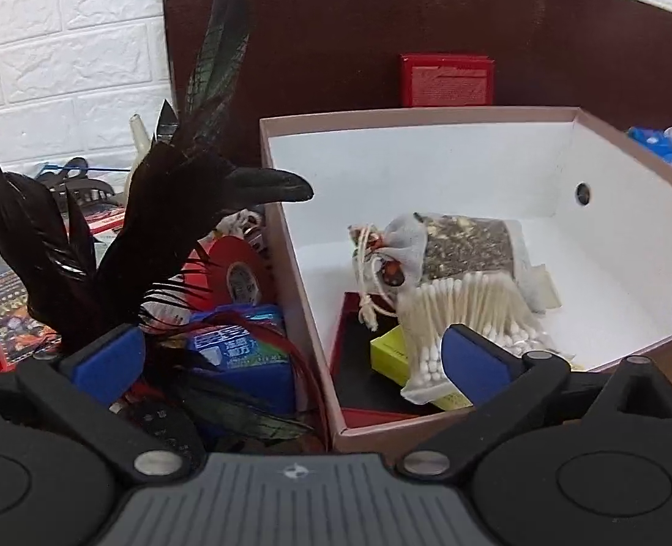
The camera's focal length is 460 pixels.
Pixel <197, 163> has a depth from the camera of one hundred fifty-three millimetres.
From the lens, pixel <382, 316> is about two hundred eighty-five millimetres away.
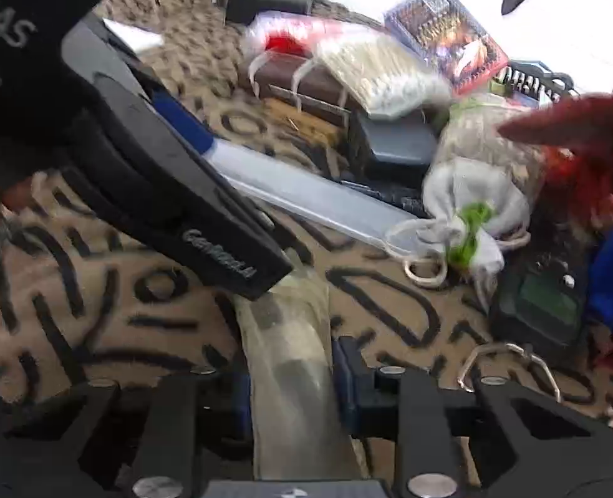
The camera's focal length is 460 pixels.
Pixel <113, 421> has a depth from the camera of seventy-seven millimetres.
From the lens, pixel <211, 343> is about one hundred sixty-eight millimetres away.
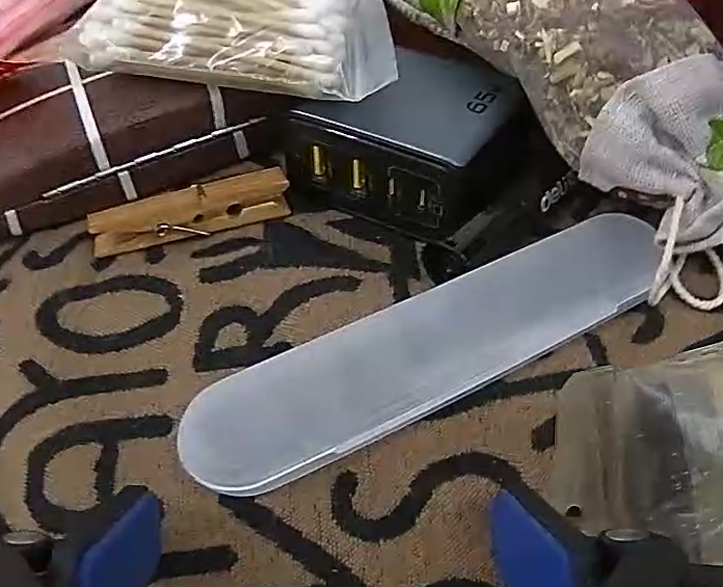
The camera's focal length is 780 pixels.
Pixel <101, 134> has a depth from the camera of one hundred seventy millimetres.
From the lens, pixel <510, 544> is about one hundred eleven millimetres away.
